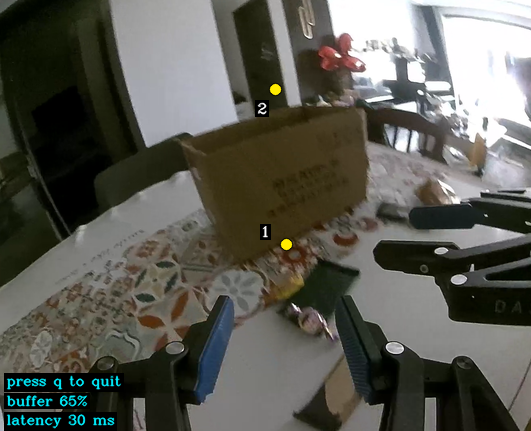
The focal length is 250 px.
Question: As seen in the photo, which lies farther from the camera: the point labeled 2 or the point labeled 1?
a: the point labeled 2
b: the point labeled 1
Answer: a

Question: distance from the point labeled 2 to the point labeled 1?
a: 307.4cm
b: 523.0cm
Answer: a

